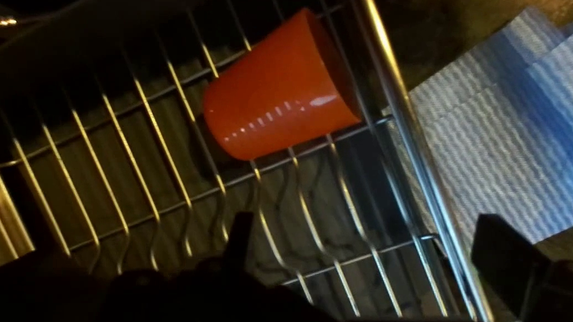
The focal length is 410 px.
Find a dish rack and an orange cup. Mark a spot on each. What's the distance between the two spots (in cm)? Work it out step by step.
Dish rack: at (97, 177), depth: about 33.7 cm
Orange cup: at (279, 99), depth: about 23.3 cm
Offset in the image plane: about 15.9 cm
Depth offset = 33.7 - 23.3 = 10.4 cm
Total distance = sqrt(offset in the image plane^2 + depth offset^2) = sqrt(15.9^2 + 10.4^2) = 19.0 cm
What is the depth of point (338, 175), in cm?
30.7
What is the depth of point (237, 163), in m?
0.32
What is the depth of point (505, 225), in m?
0.14
